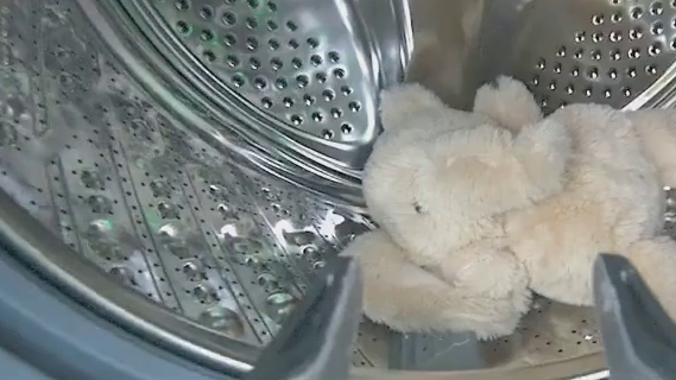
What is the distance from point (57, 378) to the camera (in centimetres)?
17.5

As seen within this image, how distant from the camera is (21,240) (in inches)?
7.41

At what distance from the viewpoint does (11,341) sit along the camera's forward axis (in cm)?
17.2

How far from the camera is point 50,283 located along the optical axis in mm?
193

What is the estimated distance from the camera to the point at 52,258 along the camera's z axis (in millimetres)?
193

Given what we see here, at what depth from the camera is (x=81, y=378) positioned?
0.590 ft
